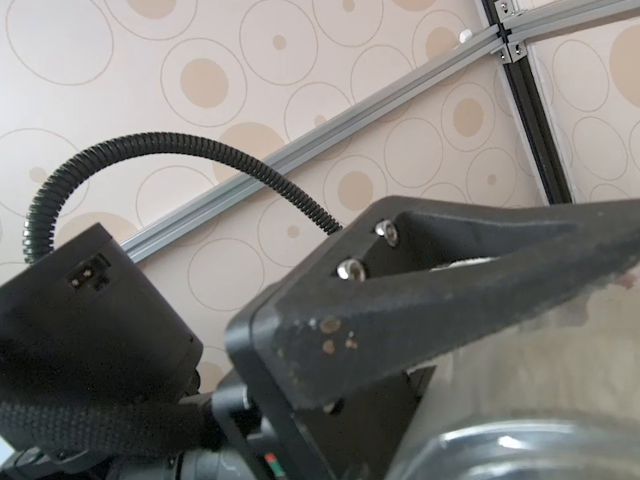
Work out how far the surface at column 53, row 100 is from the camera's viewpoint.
About 59.2 centimeters.

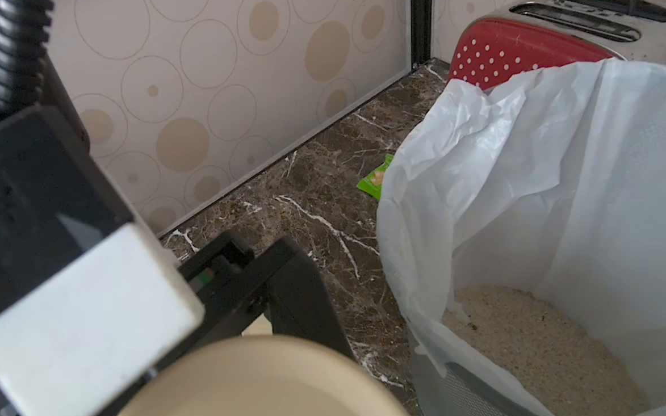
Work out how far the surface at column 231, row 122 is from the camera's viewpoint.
About 74.3 centimeters.

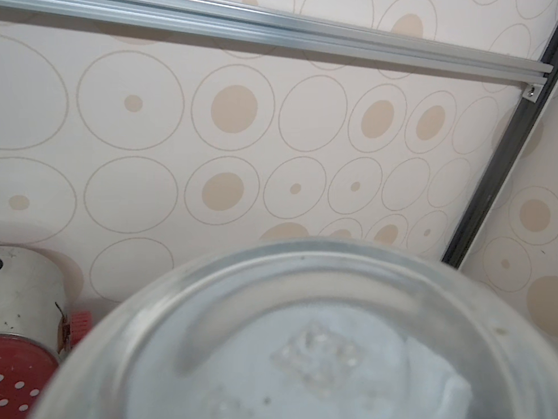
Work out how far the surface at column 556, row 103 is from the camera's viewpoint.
About 63.0 centimeters.

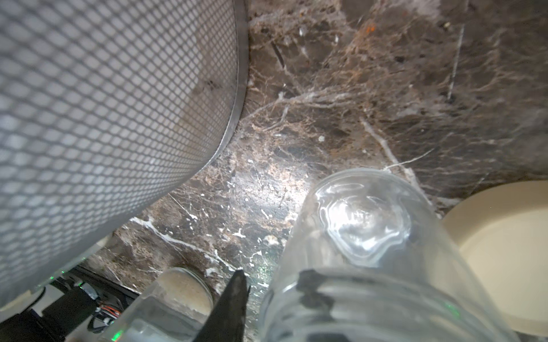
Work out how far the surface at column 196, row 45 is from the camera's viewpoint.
About 8.6 centimeters.

